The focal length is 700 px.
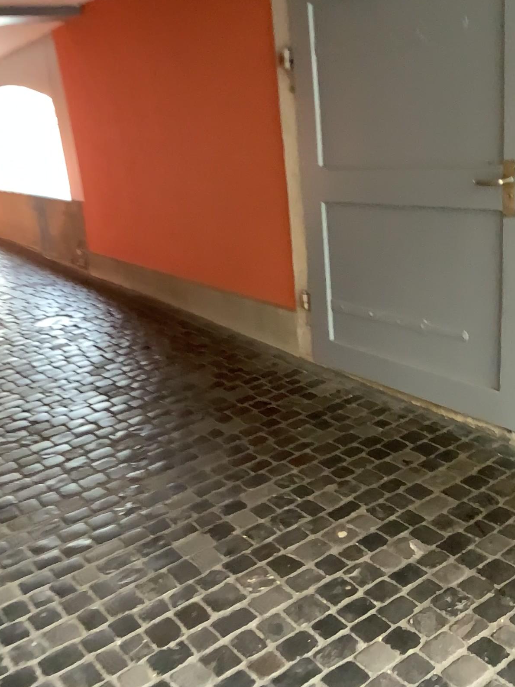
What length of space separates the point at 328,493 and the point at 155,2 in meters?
3.10

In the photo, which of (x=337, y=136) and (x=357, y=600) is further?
(x=337, y=136)

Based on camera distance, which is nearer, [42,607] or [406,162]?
[42,607]

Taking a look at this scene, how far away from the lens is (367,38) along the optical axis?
9.22ft

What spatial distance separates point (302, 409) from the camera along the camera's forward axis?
319cm

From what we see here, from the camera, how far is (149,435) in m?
3.08

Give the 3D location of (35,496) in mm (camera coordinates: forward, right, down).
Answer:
(2660, -847, 585)

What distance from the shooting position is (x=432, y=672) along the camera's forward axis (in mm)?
1728

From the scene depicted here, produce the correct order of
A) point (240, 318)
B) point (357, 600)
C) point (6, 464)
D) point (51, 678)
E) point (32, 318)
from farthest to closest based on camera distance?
point (32, 318) > point (240, 318) > point (6, 464) > point (357, 600) > point (51, 678)

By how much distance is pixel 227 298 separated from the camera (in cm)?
431

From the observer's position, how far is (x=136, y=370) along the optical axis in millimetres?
3816

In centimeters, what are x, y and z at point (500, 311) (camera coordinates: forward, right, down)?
(262, 92, -12)

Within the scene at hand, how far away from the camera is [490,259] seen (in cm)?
262

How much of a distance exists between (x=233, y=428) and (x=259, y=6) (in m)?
2.01

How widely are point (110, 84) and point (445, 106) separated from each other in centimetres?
304

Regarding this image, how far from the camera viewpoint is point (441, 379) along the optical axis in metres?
2.98

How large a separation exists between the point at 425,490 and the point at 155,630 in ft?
3.54

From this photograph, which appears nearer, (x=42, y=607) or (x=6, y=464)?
(x=42, y=607)

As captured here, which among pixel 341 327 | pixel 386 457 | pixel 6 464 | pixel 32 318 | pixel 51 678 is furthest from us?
pixel 32 318

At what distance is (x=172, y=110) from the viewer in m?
4.27

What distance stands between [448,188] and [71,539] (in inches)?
74.4

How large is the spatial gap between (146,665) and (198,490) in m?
0.85

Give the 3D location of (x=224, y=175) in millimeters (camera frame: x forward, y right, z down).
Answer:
(3989, -192, -966)
